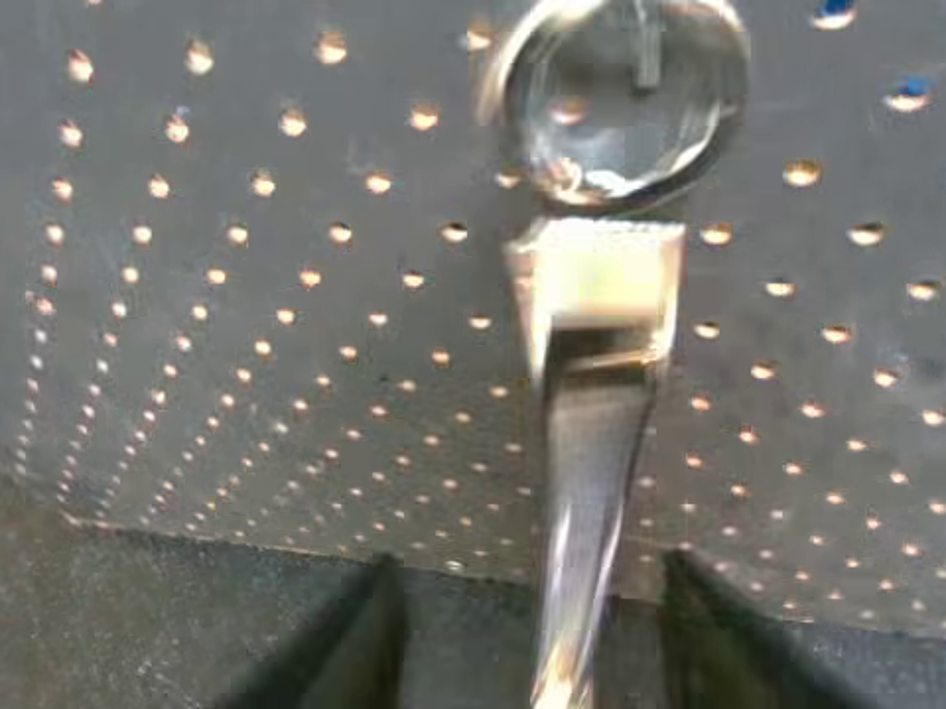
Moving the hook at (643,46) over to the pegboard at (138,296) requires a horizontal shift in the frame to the left.
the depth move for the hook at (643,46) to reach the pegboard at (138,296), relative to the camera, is farther
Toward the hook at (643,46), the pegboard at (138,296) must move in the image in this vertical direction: up.
